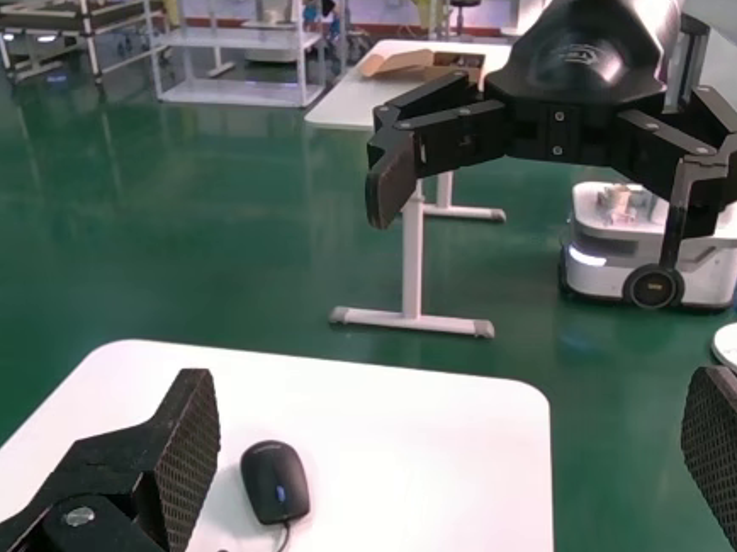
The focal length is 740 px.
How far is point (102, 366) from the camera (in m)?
0.894
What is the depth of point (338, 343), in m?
2.357
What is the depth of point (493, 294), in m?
2.633
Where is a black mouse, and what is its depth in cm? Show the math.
Pixel: (274, 479)
Opposite edges: (265, 442), (285, 522)
Span in pixels = √((285 - 265)² + (522 - 442)²) = 82 px
Real span ≈ 8.0 cm
Distance = focal length · real span / span in pixels = 740 · 8.0 / 82 = 72.2 cm
